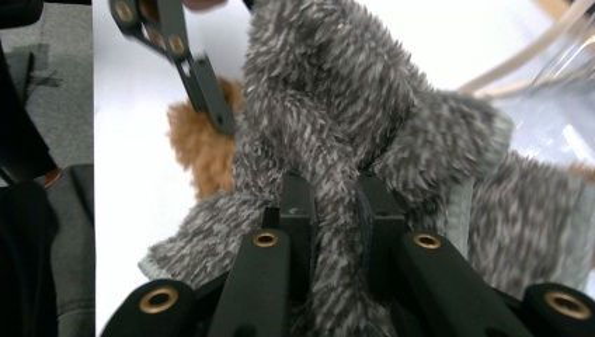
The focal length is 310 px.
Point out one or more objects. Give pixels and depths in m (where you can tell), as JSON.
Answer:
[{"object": "bear", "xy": [204, 150]}, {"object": "garment", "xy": [330, 90], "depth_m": 0.098}]

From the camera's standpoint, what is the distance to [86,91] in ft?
3.548

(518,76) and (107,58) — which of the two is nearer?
(107,58)

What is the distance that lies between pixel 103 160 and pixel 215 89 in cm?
14.4

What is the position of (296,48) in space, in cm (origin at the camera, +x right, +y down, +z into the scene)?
(0.0, -3.7, 9.5)

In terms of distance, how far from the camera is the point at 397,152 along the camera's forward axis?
0.095 metres

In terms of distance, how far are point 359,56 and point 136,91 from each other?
0.229 m

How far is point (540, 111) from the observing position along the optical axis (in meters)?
0.285

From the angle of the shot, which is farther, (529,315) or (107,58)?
(107,58)

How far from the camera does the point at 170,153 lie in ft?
0.765

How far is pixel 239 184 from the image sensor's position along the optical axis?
10.3 centimetres

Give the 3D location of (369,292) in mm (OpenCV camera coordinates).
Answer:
(18, 32, 78)

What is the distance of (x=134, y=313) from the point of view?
0.052 metres

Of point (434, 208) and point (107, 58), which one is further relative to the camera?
point (107, 58)

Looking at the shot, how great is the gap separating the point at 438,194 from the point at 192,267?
0.235 ft

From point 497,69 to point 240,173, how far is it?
22.7cm

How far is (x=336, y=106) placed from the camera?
0.326ft

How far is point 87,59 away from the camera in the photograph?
1.155 metres
